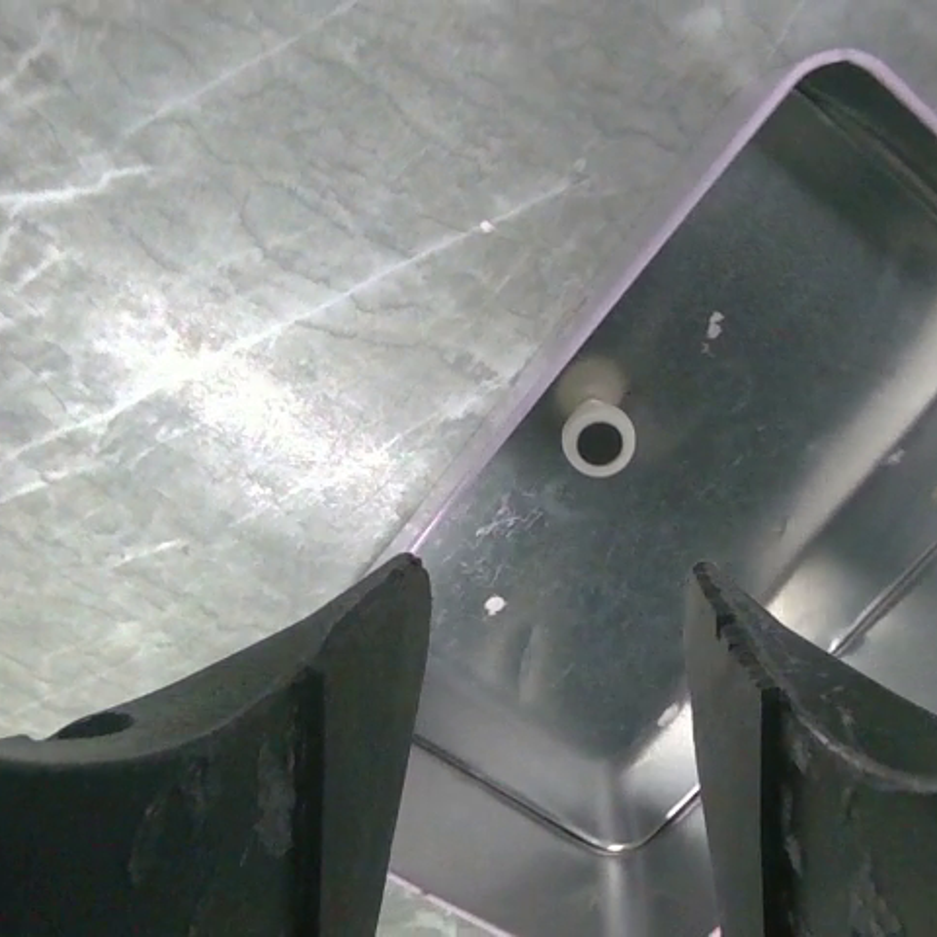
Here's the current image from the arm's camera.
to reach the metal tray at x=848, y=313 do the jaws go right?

Yes.

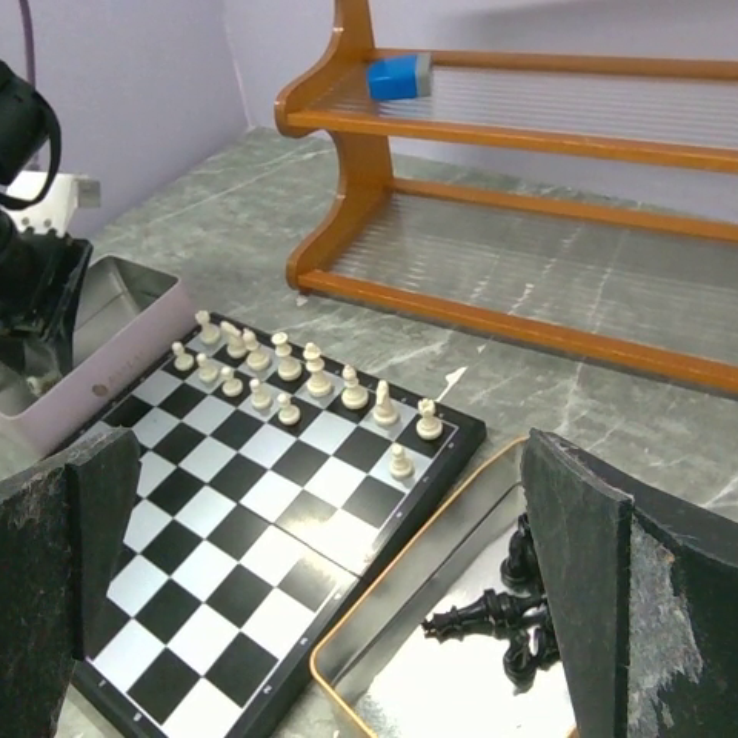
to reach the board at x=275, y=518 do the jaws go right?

No.

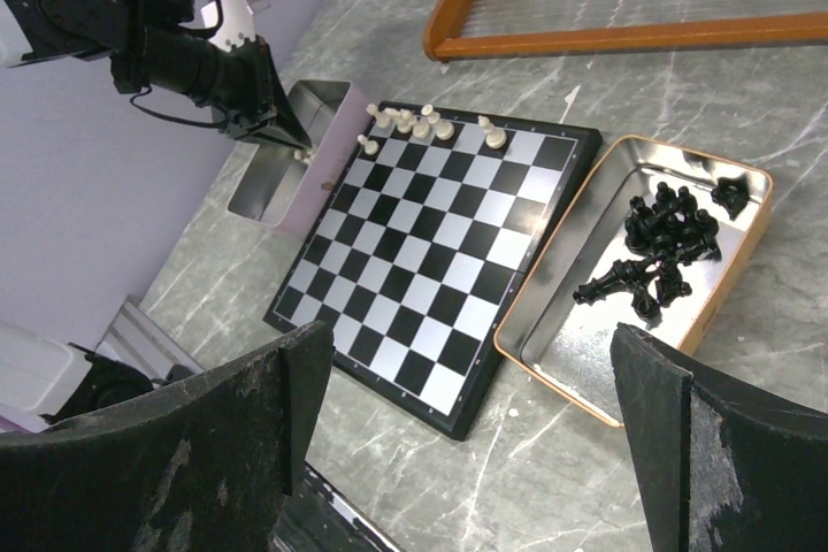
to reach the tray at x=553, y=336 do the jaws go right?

Yes.

